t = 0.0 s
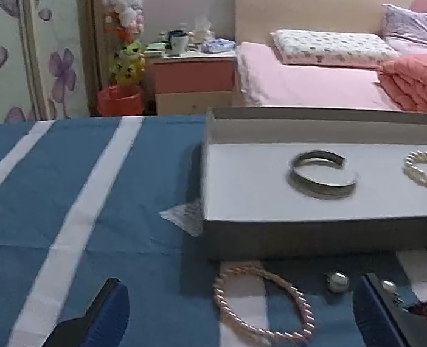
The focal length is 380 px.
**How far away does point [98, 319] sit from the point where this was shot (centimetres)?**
8.9 cm.

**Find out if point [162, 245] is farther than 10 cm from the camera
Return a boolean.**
True

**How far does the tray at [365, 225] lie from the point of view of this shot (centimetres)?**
22.5 cm.

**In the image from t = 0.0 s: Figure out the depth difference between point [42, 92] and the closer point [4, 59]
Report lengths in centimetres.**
27.0 cm.

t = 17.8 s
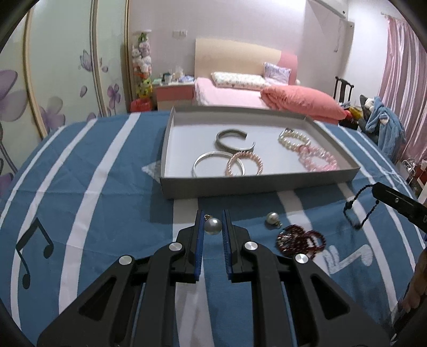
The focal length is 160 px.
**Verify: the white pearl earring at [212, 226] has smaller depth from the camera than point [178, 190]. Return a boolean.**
True

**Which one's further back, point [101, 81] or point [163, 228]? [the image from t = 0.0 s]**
Point [101, 81].

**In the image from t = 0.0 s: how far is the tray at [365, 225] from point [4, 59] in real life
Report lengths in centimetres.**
138.8 cm.

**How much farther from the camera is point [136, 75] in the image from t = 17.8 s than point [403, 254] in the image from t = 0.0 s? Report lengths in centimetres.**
133.5 cm.

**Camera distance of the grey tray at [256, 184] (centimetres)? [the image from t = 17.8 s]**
17.9 cm.

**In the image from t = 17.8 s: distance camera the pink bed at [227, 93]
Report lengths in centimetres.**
144.9 cm.

